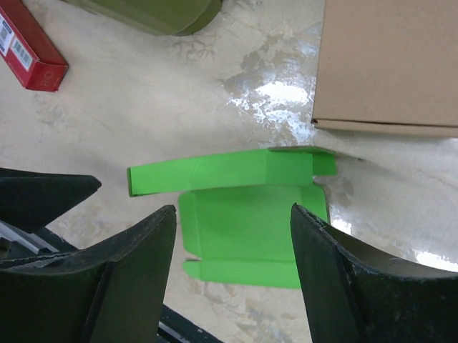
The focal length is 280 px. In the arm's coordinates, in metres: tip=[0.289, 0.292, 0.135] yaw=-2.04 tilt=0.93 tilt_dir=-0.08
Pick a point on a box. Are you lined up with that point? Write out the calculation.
Box: pixel (39, 66)
Spot straight below the gripper: (292, 190)
Error right in the image ≈ -0.303 m
Error up in the image ≈ 0.145 m
Image right, in the arm's axes = (cos(yaw), sin(yaw)) = (cos(-2.04), sin(-2.04)) = (-0.452, -0.892)
Image up, in the arm's axes = (-sin(yaw), cos(yaw)) = (0.892, -0.452)
Move = error right · image right + error up · image up = -0.303 · (-0.452, -0.892) + 0.145 · (0.892, -0.452) = (0.266, 0.205) m
New position = tip + move = (0.289, 0.292) + (0.266, 0.205) = (0.555, 0.497) m
Length of the move = √(0.266² + 0.205²) = 0.336 m
Lined up (within 0.02 m)? 0.336 ≥ 0.02, so no
